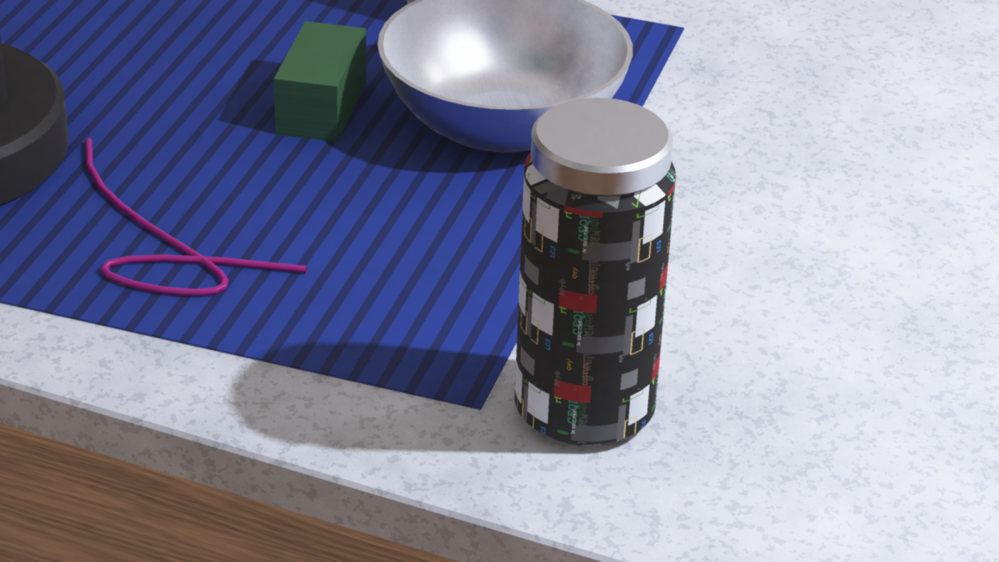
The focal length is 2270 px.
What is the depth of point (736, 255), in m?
1.18
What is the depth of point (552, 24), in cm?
130.7
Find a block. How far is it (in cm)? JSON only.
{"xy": [320, 81], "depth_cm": 124.2}
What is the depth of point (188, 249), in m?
1.16
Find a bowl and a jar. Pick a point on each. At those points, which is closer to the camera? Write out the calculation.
Bowl: at (500, 63), depth: about 131.1 cm
Jar: at (593, 269), depth: about 98.5 cm
Comparison: 98.5 < 131.1
Closer to the camera: jar
